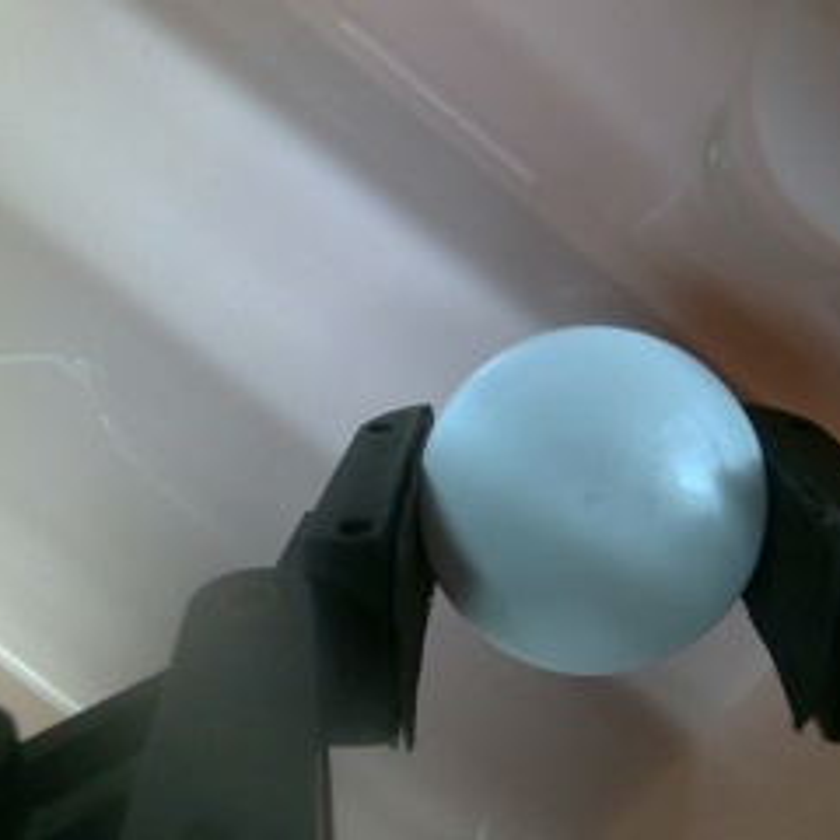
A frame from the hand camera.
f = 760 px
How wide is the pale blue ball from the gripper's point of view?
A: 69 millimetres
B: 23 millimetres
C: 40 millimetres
C: 40 millimetres
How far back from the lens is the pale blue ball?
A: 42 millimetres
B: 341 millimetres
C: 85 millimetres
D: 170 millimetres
C: 85 millimetres
